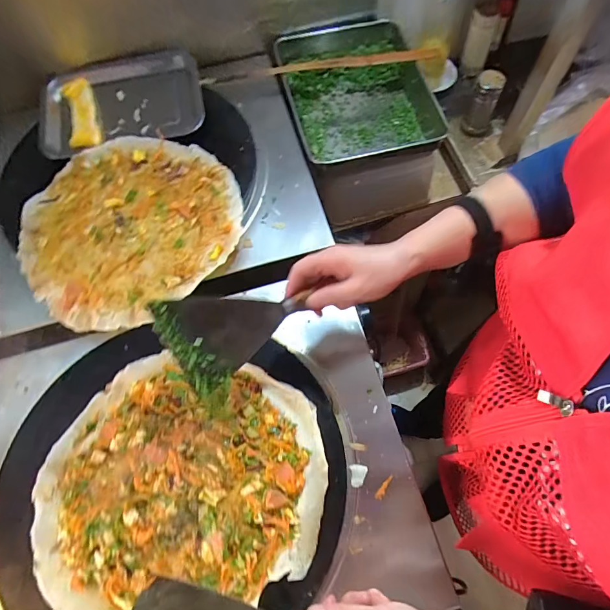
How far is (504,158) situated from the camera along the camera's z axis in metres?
0.68

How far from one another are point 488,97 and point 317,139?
31.5 centimetres

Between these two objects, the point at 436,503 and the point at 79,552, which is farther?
the point at 436,503

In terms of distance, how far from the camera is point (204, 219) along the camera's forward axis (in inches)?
22.12

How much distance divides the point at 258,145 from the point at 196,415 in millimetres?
430

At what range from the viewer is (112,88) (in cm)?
69.9

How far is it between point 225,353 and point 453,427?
0.28m

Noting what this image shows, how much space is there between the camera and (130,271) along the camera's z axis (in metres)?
0.54

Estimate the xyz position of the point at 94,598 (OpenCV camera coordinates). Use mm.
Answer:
(-213, 300, 373)

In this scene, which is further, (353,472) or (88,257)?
(88,257)

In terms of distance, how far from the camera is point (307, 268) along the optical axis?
1.288 feet

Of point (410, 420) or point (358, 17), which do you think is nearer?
point (358, 17)

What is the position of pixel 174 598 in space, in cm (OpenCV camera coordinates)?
(-11.2, 25.5, 31.2)

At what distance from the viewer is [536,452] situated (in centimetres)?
24.4

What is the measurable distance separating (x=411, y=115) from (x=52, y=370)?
709 millimetres

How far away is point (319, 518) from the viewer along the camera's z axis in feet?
1.25

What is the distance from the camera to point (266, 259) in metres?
0.56

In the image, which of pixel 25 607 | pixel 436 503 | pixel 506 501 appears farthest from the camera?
pixel 436 503

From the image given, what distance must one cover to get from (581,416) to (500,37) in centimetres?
84.0

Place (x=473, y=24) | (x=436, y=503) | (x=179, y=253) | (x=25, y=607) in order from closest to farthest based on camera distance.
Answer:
(x=25, y=607) < (x=179, y=253) < (x=473, y=24) < (x=436, y=503)

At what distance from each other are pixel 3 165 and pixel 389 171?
0.69 meters

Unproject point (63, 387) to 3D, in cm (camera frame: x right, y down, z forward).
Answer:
(-30.9, 10.9, 49.9)

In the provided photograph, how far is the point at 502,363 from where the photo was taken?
31.1 cm
